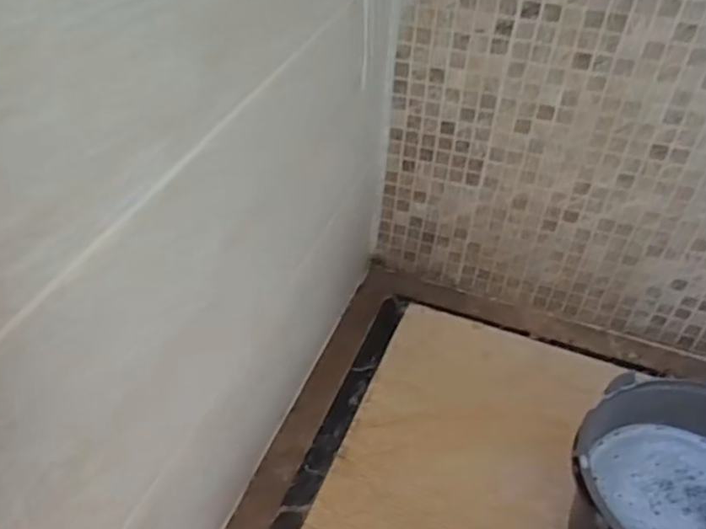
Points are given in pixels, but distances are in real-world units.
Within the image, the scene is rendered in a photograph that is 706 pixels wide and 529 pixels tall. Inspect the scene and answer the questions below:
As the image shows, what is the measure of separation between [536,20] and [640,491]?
0.634m

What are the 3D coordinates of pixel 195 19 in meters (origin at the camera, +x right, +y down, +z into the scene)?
(-0.122, -0.187, 0.505)

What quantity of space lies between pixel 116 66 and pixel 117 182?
0.078m

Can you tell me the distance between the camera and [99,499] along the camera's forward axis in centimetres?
53.7

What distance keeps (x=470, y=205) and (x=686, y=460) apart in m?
0.522

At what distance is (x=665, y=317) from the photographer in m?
1.157

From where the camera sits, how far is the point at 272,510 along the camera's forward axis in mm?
894

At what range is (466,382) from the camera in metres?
1.051

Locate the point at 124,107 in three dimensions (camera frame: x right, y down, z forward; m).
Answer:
(-0.157, -0.106, 0.440)

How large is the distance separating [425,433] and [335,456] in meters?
0.146

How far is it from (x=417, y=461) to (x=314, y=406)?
0.625ft

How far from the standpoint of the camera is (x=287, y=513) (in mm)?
889

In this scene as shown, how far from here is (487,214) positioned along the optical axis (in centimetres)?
115.3

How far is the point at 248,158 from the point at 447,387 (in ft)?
1.818

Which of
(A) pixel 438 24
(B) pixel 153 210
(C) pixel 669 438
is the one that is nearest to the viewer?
(B) pixel 153 210

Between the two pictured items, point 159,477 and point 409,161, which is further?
point 409,161

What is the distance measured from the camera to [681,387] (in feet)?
2.705

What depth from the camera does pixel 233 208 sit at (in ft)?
2.166

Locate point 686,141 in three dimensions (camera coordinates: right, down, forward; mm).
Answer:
(465, -169, 957)

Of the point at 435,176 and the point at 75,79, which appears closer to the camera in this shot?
the point at 75,79

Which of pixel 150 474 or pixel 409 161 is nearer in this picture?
pixel 150 474

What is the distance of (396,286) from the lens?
4.224 feet

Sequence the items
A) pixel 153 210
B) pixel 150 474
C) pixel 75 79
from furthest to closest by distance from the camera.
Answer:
pixel 150 474
pixel 153 210
pixel 75 79
